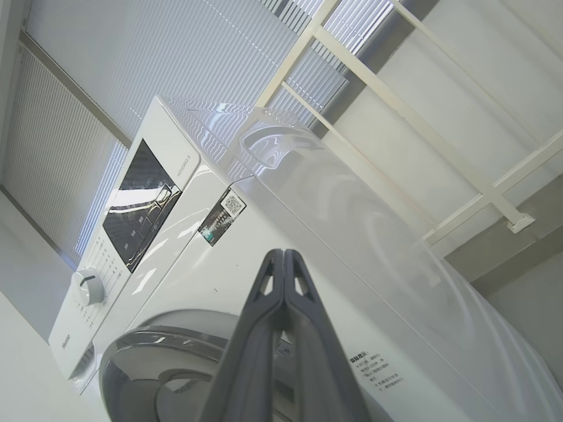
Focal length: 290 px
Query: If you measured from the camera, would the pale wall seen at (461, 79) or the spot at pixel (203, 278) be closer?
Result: the spot at pixel (203, 278)
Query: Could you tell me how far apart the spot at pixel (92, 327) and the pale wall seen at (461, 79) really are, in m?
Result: 1.191 m
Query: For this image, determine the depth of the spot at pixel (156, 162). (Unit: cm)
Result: 33.0 cm
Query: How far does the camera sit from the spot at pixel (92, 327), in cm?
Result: 45.0 cm
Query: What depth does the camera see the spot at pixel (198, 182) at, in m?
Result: 0.303 m
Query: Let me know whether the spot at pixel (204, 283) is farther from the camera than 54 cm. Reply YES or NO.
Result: NO
